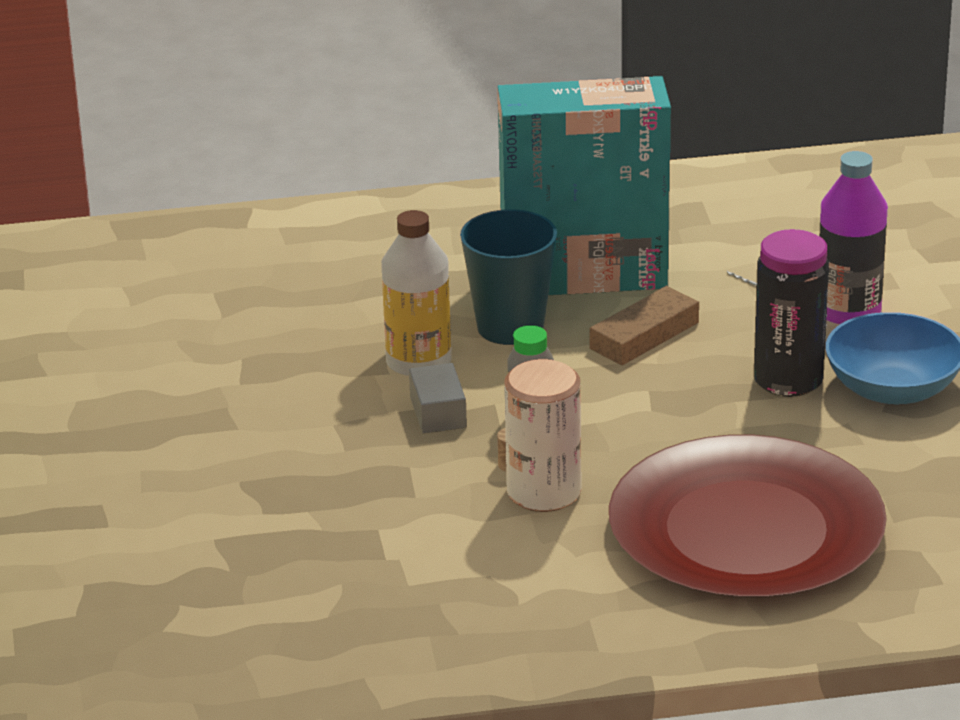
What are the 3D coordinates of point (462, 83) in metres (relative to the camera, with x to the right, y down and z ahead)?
(-0.030, -0.482, 5.058)

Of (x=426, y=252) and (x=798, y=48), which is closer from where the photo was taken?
(x=426, y=252)

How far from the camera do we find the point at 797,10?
4.248 metres

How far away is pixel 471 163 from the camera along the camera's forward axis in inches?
189.53

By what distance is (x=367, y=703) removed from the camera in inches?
91.96

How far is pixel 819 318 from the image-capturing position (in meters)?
2.655

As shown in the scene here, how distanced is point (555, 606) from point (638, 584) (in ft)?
0.251

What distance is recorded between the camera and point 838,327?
2719mm

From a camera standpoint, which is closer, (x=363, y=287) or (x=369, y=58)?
(x=363, y=287)

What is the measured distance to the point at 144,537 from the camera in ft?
8.315

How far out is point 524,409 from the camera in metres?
2.494

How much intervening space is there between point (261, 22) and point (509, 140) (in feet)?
8.485

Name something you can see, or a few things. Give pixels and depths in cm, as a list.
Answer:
- can (543,435): 250.3 cm
- box (644,325): 276.1 cm

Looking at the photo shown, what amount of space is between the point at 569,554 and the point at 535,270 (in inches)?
13.65

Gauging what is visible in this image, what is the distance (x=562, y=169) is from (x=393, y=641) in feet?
1.914

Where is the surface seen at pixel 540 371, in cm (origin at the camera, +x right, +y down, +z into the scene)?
(5.2, 1.0, 251.9)

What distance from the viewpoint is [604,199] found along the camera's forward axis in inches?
110.41

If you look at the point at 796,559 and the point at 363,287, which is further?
the point at 363,287
